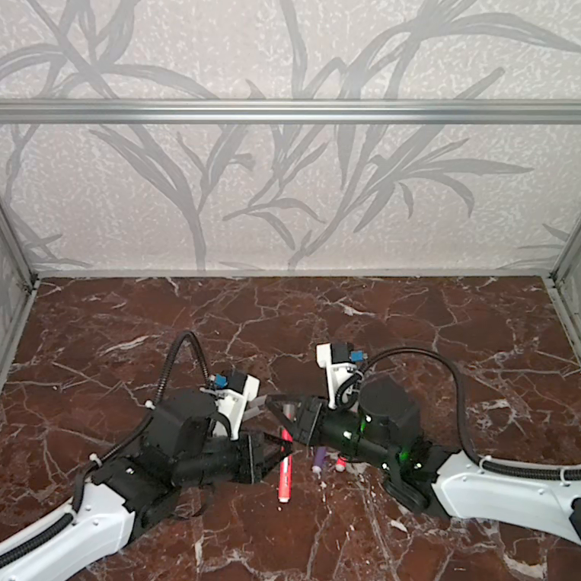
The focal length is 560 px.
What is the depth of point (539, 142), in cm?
104.3
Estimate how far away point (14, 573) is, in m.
0.467
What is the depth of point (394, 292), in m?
1.211
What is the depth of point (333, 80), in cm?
95.0
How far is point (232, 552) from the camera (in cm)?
86.2
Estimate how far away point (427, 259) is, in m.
1.260
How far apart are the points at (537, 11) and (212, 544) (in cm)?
96.6
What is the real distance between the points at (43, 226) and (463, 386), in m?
0.908
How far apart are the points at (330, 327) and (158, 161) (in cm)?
46.8
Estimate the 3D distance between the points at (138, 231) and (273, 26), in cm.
50.5
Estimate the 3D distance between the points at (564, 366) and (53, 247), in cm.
108.0
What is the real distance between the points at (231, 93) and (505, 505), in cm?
76.7
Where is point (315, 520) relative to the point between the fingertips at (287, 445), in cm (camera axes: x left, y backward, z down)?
-4.8, -9.5, 13.9
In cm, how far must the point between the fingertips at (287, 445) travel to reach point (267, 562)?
19.8
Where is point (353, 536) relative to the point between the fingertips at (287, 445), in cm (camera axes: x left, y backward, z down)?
-10.6, -8.0, 15.9
